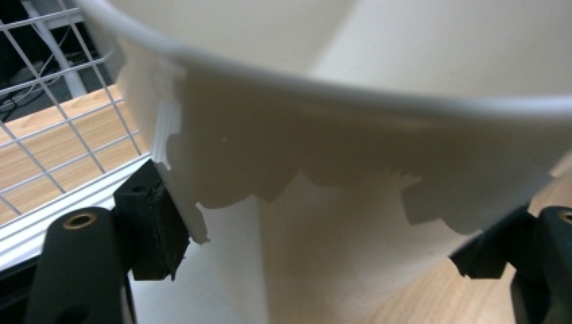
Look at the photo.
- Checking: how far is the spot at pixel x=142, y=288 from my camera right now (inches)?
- 5.5 in.
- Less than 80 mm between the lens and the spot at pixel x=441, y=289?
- No.
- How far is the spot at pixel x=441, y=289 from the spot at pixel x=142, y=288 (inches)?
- 5.9 in.
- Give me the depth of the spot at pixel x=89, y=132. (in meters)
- 0.242 m.
